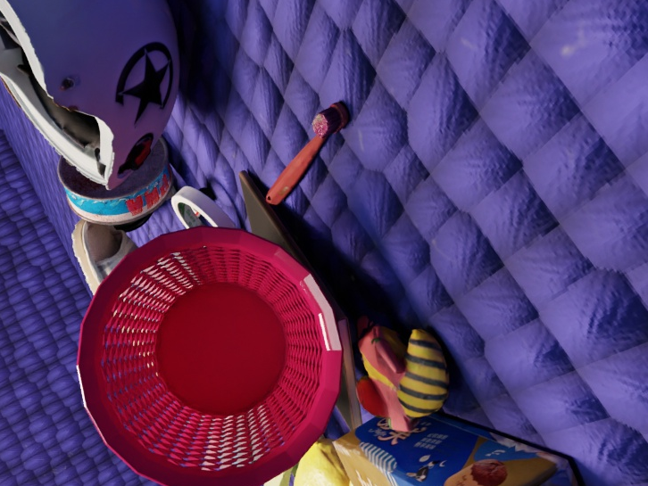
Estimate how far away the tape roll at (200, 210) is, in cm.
86.7
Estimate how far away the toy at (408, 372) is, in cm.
57.9
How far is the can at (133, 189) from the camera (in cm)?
96.1
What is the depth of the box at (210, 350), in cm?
89.5
